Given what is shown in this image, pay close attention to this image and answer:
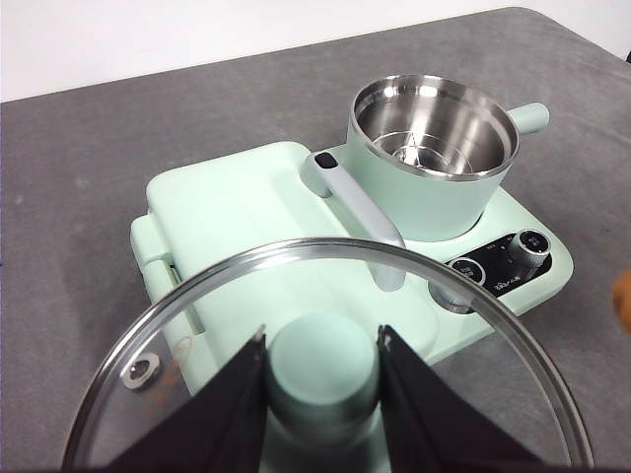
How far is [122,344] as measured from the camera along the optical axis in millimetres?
159

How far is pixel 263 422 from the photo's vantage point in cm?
11.1

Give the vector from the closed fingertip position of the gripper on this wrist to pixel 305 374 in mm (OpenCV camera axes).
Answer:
(-5, 3, -18)

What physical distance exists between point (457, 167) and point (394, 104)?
0.09 meters

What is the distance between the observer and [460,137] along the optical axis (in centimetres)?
46.6

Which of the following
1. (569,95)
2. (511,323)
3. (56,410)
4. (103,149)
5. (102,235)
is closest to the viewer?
(511,323)

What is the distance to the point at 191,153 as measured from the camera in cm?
56.7

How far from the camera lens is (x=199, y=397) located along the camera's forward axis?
0.09m

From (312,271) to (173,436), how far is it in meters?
0.27

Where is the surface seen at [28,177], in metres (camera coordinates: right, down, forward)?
(-0.335, -0.068, 0.512)

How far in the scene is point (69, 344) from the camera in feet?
1.27

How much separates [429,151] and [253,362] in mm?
418

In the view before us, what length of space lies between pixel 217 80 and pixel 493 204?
1.467ft

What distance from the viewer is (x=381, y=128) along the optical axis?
0.46 m

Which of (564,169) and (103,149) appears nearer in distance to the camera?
(103,149)

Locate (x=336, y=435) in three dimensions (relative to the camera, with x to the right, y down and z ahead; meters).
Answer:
(0.003, 0.046, 0.104)

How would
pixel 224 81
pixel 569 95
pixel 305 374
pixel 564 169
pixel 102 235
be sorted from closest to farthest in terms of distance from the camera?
pixel 305 374 < pixel 102 235 < pixel 564 169 < pixel 224 81 < pixel 569 95

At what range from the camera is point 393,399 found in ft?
0.32

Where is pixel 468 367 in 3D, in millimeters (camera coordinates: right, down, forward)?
(124, 111, 382)

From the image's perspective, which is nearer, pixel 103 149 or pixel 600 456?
pixel 600 456

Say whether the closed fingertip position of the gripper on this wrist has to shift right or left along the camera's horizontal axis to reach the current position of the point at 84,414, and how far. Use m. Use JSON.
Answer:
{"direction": "left", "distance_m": 0.077}

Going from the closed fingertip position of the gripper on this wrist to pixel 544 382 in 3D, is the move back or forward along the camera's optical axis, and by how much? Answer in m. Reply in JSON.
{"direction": "forward", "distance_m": 0.026}

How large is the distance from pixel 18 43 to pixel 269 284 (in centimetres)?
49.4

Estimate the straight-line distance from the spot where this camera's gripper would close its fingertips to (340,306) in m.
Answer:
0.21

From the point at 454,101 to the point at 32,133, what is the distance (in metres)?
0.51

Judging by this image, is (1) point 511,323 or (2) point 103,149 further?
(2) point 103,149

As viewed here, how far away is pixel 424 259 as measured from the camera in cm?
18.7
